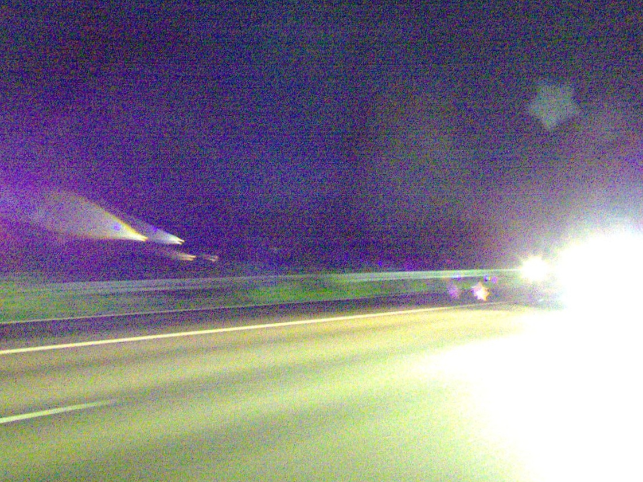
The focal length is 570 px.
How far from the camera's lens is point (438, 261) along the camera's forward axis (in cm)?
2988

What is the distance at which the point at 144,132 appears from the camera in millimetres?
20675

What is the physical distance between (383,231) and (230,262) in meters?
10.7

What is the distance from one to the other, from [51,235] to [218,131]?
6991 millimetres

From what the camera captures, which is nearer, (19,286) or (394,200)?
(19,286)

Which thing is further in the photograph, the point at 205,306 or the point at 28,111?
the point at 28,111

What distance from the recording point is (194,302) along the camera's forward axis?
52.2 feet

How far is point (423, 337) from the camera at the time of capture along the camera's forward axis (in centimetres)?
1007

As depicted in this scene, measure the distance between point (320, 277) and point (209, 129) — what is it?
6.62 m

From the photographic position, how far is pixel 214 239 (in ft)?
67.2

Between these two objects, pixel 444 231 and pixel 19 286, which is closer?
pixel 19 286

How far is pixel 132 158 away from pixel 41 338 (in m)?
9.03

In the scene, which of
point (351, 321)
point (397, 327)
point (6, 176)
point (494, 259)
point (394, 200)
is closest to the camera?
point (397, 327)

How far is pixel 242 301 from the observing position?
55.2 feet

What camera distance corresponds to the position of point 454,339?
9711 millimetres

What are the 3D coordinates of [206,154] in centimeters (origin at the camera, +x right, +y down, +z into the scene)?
(-440, -319, 2175)

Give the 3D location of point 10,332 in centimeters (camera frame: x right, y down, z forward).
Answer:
(-581, 165, 1045)

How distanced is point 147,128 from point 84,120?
2.46m

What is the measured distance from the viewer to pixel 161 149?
19566mm

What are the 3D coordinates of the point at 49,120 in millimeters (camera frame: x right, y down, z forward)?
(-9452, -4038, 19508)

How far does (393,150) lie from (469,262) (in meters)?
7.25

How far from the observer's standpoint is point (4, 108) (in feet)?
59.6

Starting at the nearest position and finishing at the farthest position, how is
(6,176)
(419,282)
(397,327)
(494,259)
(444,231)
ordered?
(397,327) < (6,176) < (419,282) < (494,259) < (444,231)
